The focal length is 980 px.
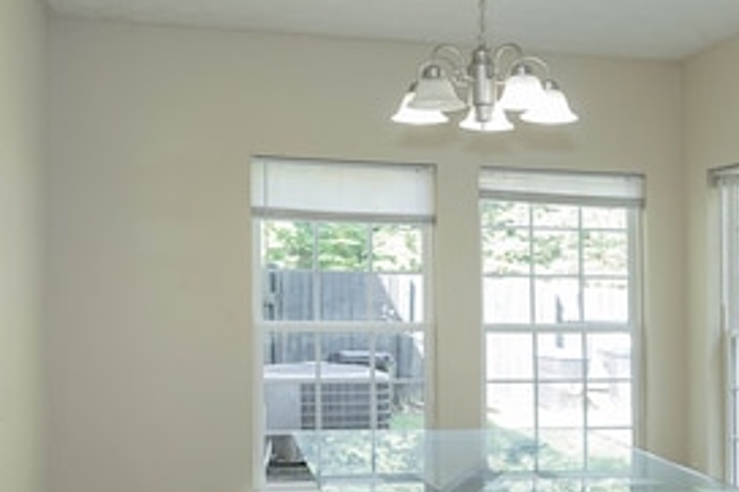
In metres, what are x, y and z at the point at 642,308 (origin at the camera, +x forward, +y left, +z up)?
(5.30, -1.50, -0.35)

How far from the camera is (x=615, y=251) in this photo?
5347 mm

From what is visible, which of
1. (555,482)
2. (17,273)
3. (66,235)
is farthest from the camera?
(66,235)

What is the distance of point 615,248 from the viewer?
534 centimetres

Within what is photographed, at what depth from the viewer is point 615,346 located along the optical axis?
5.30 metres

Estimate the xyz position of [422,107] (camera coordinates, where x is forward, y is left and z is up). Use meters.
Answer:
(3.16, -0.17, 0.43)

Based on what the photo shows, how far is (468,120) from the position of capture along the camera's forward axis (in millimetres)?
3186

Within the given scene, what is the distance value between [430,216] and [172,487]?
1890 mm

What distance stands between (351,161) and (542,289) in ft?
4.01

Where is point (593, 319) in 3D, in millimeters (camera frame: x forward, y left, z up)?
(5284, -1227, -405)

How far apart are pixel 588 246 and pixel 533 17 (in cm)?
132

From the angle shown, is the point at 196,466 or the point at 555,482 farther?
the point at 196,466

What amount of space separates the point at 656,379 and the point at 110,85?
318cm

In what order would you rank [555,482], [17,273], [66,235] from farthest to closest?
[66,235] > [17,273] > [555,482]

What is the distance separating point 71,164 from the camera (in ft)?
15.7

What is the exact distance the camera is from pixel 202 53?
194 inches

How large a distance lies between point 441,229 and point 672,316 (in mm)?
1382

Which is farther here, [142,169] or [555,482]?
[142,169]

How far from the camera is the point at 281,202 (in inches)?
196

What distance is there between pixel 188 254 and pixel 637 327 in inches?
95.8

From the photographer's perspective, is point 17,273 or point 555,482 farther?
point 17,273

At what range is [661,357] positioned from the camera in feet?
17.2

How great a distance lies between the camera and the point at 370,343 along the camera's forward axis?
198 inches
